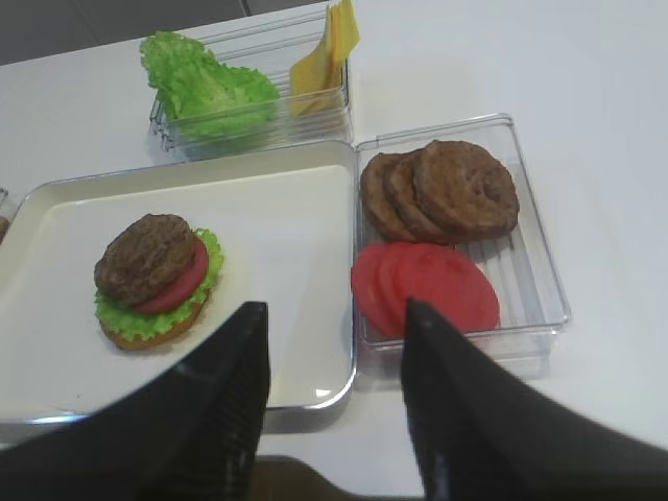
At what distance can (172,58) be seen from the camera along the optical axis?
54.1 cm

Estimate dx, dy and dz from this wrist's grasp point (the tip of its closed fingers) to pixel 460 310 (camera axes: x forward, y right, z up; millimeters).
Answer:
(232, 86, -27)

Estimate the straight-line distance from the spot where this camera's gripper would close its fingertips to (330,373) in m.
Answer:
0.270

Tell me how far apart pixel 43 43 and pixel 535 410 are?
140.0cm

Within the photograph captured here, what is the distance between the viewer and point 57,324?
18.49 inches

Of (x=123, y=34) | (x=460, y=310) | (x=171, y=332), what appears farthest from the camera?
(x=123, y=34)

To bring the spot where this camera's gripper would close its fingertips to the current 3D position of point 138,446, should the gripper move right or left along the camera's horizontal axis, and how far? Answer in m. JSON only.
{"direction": "left", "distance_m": 0.022}

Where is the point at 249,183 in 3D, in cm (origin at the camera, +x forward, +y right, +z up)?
(52.0, -8.9, 5.3)

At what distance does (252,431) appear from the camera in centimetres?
10.4

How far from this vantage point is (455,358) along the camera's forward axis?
89 mm

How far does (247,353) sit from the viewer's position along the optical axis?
9.7 centimetres

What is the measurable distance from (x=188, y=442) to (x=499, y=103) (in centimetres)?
50.5

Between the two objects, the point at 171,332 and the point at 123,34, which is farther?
the point at 123,34

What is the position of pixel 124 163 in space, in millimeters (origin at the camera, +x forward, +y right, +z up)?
(587, -243, 82)

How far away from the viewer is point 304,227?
469 mm

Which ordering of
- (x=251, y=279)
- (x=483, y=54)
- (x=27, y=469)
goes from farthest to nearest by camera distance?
(x=483, y=54), (x=251, y=279), (x=27, y=469)

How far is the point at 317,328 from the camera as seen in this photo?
15.97 inches

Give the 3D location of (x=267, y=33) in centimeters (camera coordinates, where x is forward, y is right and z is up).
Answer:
(68.2, -9.2, 26.7)

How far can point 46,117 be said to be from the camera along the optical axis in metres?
0.683

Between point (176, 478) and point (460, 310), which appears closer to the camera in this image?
point (176, 478)

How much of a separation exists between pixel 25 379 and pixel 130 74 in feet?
1.405

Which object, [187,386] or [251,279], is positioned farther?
[251,279]

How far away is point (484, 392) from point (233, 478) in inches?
1.78

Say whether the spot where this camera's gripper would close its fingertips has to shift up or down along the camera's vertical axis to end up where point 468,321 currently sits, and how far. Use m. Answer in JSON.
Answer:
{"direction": "down", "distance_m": 0.035}

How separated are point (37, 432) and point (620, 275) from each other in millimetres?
456

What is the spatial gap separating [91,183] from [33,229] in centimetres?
7.7

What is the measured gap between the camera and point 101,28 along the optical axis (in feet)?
3.773
